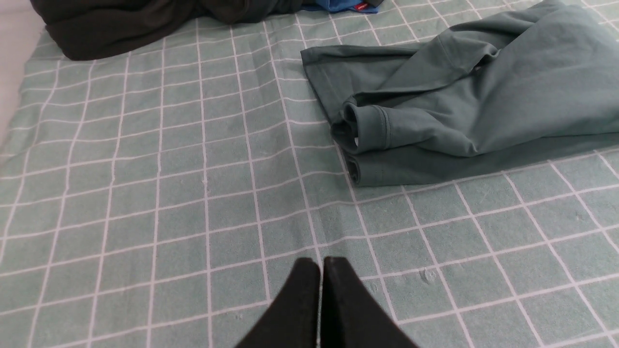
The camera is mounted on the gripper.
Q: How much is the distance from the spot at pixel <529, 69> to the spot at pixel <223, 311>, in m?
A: 0.383 m
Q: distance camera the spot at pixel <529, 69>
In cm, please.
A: 45.5 cm
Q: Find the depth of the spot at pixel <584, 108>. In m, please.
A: 0.407 m
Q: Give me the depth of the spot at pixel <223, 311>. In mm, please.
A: 351 mm
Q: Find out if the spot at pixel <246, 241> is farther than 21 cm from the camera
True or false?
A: true
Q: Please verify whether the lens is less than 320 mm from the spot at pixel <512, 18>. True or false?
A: false
